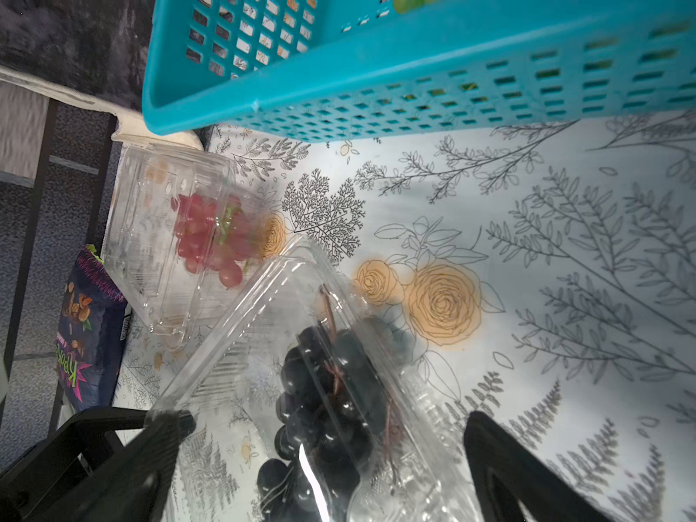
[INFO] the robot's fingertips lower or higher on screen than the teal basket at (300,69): lower
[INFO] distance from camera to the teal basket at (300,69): 8.4 centimeters
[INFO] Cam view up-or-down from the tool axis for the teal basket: up
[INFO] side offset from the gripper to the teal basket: 0.6 centimeters left
